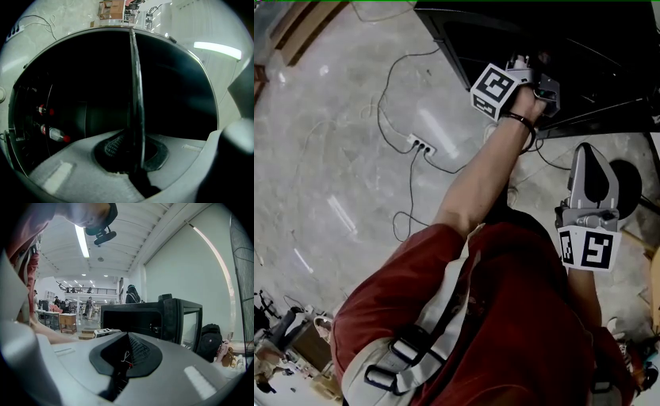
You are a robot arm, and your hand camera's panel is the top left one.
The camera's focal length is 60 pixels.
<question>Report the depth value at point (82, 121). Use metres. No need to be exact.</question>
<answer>0.27</answer>
